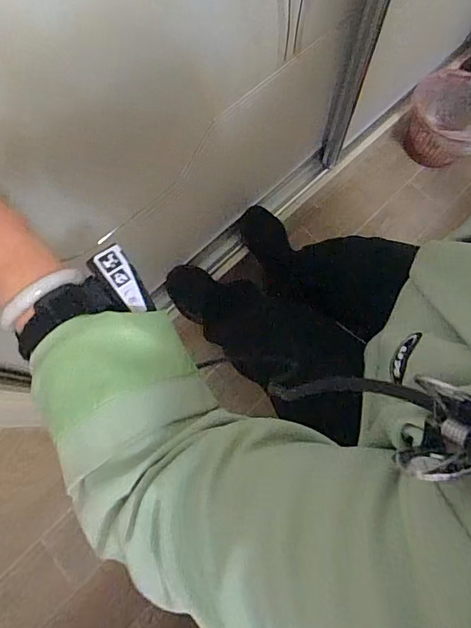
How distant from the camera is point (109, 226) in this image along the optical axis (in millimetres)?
668

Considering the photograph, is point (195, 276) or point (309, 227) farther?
point (309, 227)

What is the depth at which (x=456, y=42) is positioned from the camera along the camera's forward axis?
1020 millimetres

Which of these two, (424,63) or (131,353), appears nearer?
(131,353)

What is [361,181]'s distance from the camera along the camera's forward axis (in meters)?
1.247

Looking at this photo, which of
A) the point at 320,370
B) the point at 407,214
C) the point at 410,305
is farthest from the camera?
the point at 407,214

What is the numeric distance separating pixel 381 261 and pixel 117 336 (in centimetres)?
83.2

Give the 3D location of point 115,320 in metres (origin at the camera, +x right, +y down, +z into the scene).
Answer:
(-0.089, 0.001, 0.355)

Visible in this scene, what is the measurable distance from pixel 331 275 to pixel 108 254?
29.76 inches

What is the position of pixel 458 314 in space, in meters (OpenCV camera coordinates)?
(0.119, -0.002, 0.243)

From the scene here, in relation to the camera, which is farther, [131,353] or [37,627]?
[37,627]

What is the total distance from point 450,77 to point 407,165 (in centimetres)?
26.3

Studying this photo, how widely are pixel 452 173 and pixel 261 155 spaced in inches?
25.09

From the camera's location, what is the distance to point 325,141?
102.5cm

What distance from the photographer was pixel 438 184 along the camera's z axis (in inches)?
47.79

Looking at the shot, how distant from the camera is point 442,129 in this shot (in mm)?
1158

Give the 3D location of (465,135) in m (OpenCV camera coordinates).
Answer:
(0.565, -0.440, 1.035)

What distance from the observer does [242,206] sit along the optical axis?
3.255 ft

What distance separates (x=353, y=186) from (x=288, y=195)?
27.7 centimetres

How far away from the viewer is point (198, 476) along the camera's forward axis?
27.6cm

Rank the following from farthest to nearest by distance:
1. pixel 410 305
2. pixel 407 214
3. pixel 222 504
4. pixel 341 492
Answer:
pixel 407 214, pixel 410 305, pixel 222 504, pixel 341 492

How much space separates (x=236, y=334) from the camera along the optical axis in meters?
1.060

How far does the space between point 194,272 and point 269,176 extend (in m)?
0.279
